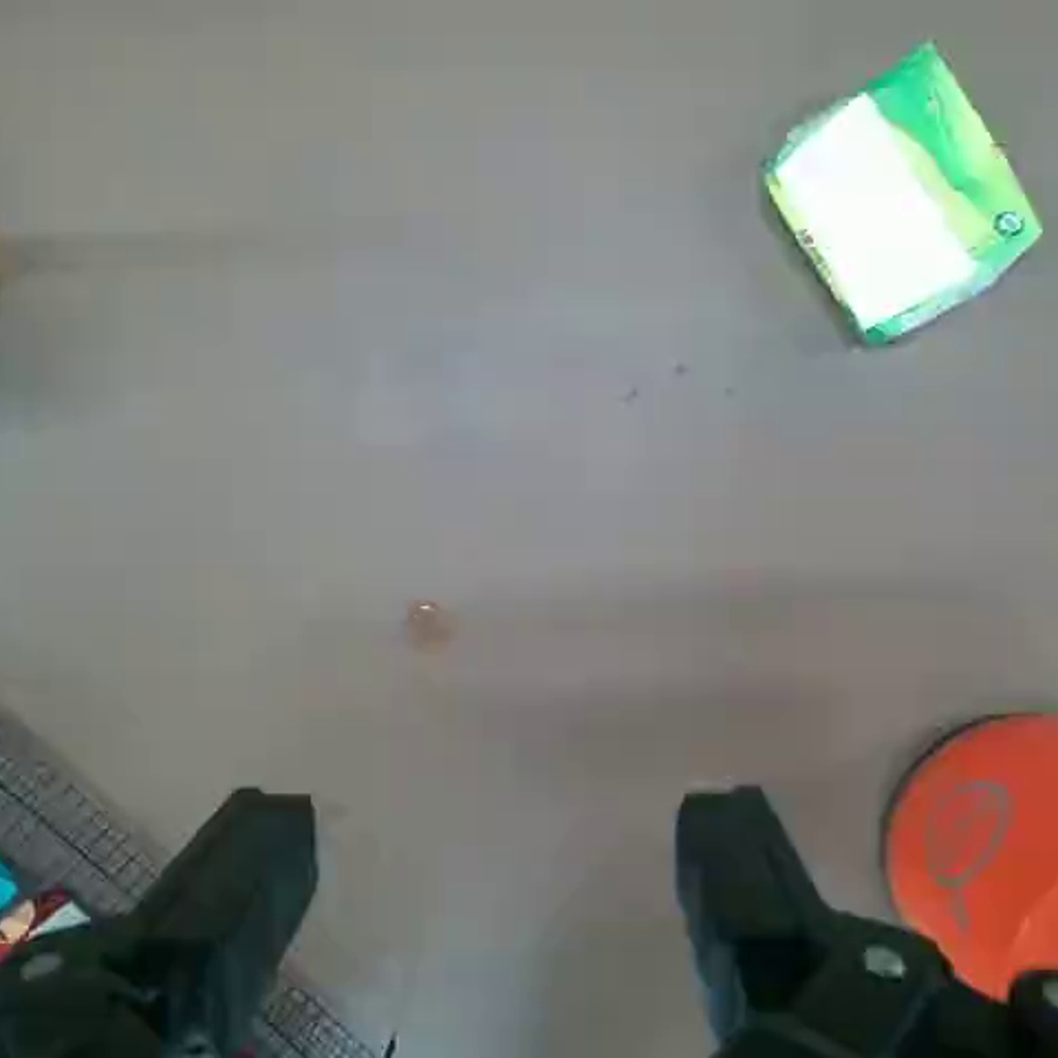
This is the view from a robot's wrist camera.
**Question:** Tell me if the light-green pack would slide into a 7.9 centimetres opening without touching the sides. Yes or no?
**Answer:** no

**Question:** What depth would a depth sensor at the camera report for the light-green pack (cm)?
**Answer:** Estimated at 46.0 centimetres.

